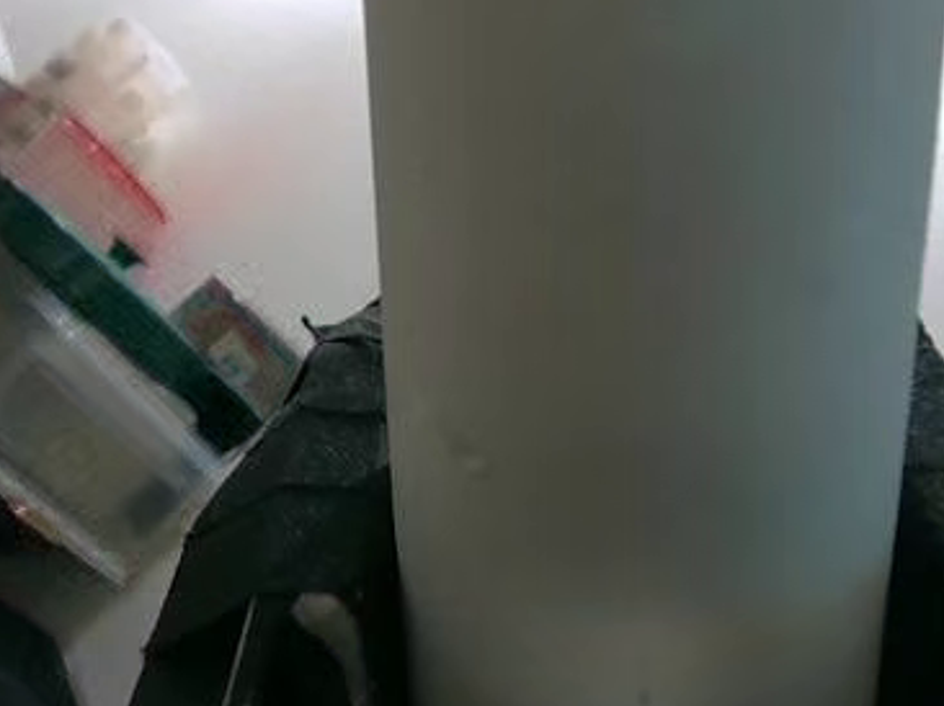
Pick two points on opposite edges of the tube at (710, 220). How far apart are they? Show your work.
Physical span ≈ 3.0 cm
Edges: (377, 220), (924, 220)
Span in the image = 924 − 377 = 547 px
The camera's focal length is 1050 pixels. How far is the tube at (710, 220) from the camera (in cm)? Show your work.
Distance = focal length × physical span / span in the image = 1050 × 3.0 / 547 = 5.8 cm
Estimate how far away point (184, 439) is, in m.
1.05
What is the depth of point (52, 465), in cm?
97.8
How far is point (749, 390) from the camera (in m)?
0.06
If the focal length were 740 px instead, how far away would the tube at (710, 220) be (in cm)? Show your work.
Distance = focal length × physical span / span in the image = 740 × 3.0 / 547 = 4.1 cm
